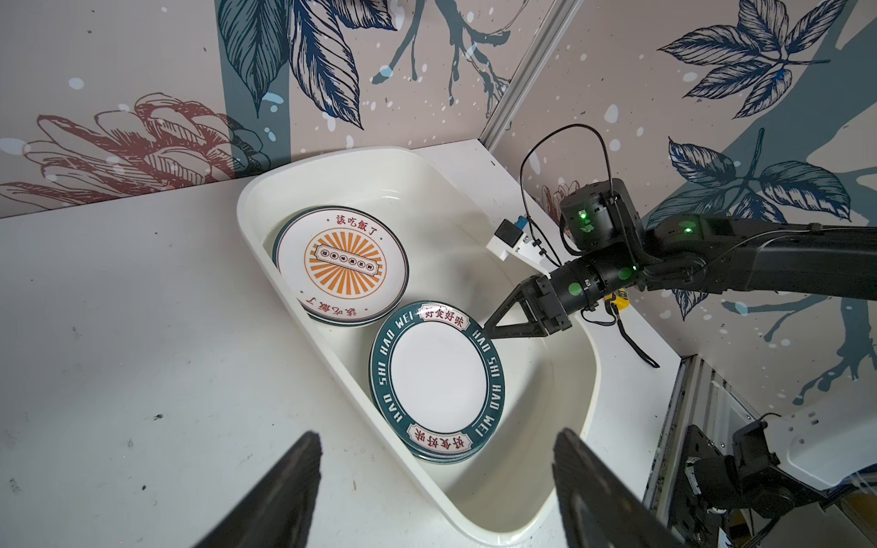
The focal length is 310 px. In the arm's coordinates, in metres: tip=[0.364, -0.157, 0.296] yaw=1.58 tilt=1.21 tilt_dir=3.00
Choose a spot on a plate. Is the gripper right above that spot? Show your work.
Plate: pixel (339, 257)
Spot straight below the gripper: (322, 516)
Offset right in the picture ≈ -0.043 m (measured in the arm's xy plane; from this camera angle, the point appears right of the landing spot)
Offset up in the picture ≈ 0.272 m
Picture right, in the arm's axes = (cos(yaw), sin(yaw)) = (cos(1.58), sin(1.58)) = (-0.009, 1.000)
Picture up, in the arm's axes = (-sin(yaw), cos(yaw)) = (-1.000, -0.009)
Move = offset right · picture right + offset up · picture up = -0.043 · (-0.009, 1.000) + 0.272 · (-1.000, -0.009) = (-0.272, -0.045) m
Target = tip + move = (0.364, -0.157) + (-0.272, -0.045) = (0.092, -0.202) m
Length of the move = √((-0.272)² + (-0.045)²) = 0.276 m
Lined up (within 0.02 m)? 0.276 ≥ 0.02, so no
